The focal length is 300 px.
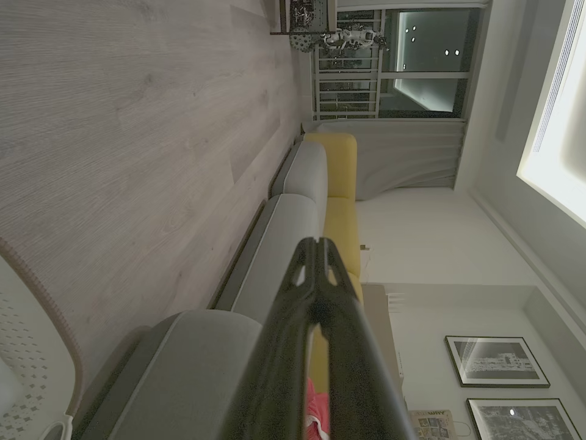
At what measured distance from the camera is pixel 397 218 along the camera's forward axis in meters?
3.422

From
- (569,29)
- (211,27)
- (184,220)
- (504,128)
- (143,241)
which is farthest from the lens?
(504,128)

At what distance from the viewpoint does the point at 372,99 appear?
3.770 m

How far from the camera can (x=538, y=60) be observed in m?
2.751

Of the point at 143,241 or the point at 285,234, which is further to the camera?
the point at 285,234

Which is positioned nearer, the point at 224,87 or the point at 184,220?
the point at 184,220

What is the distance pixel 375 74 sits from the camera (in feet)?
11.899

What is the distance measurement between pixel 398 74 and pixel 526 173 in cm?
192.6

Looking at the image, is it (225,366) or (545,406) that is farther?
(545,406)

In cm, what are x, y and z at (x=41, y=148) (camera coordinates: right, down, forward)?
(-42.2, -12.1, 52.4)

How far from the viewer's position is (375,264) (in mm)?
2727

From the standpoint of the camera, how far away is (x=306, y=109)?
3716 mm

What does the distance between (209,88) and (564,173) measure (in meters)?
3.391

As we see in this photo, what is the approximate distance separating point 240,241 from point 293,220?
30.8 centimetres

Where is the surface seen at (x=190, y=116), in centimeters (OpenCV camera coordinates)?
(-34.1, -34.6, 101.5)

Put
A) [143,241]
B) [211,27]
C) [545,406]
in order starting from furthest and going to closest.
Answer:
[545,406] > [211,27] > [143,241]

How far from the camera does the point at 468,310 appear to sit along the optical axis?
8.489 ft

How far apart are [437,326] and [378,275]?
657mm

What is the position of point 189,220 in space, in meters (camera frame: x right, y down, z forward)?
(-0.345, -0.001, 1.039)

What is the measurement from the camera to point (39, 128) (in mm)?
517

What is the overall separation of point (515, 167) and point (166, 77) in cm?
371.2

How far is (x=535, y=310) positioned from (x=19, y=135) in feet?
10.837

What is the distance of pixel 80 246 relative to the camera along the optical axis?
2.006 feet
